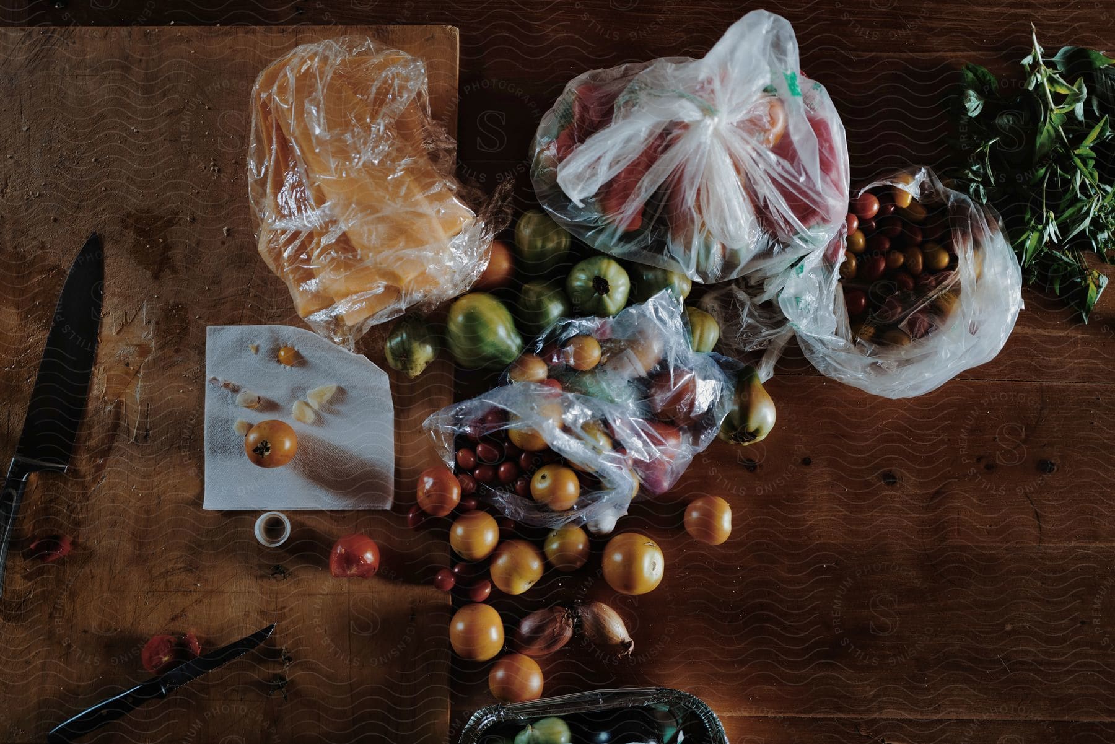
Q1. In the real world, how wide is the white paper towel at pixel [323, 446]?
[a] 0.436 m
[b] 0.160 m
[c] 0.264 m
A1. b

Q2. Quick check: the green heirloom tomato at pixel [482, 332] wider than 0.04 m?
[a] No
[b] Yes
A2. b

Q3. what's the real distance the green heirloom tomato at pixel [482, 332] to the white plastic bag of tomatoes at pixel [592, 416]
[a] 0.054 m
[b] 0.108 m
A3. b

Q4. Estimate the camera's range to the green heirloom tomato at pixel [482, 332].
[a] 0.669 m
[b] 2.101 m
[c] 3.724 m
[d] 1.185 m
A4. a

